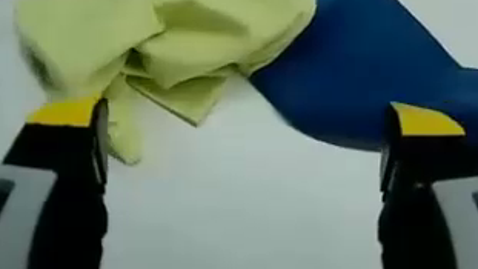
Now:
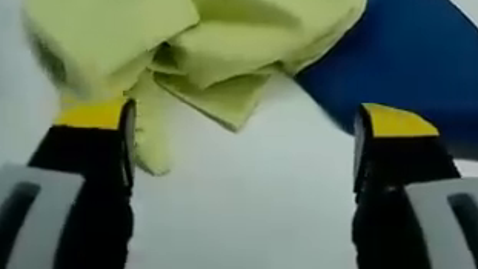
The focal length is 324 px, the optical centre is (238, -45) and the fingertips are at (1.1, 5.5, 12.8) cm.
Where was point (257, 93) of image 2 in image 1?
[215, 93]
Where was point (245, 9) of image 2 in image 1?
[204, 18]
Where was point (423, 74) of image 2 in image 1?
[370, 75]
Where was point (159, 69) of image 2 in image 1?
[130, 73]
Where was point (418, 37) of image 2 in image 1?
[367, 41]
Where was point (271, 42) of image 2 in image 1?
[225, 47]
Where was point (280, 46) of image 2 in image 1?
[233, 51]
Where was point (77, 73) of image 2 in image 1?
[59, 76]
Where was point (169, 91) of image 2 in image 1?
[140, 91]
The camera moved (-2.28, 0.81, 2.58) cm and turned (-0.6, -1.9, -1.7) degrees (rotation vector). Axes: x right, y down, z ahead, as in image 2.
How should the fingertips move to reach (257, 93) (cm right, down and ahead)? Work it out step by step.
In image 1: (215, 93)
Lens distortion: too large to triangulate
Estimated depth ≈ 18.5 cm
Right of the camera ≈ 1.2 cm
Down from the camera ≈ 8.5 cm
From the fingertips = (right, down, depth) - fingertips = (1.2, 8.5, 18.5) - (1.1, 5.5, 12.8) = (0.1, 3.0, 5.7) cm
If I closed now, would that point be between the fingertips? no
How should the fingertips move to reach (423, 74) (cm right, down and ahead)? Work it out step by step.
In image 1: (370, 75)
Lens distortion: too large to triangulate
Estimated depth ≈ 17.3 cm
Right of the camera ≈ 11.9 cm
Down from the camera ≈ 7.7 cm
From the fingertips = (right, down, depth) - fingertips = (11.9, 7.7, 17.3) - (1.1, 5.5, 12.8) = (10.8, 2.2, 4.5) cm
If I closed now, would that point be between the fingertips? no
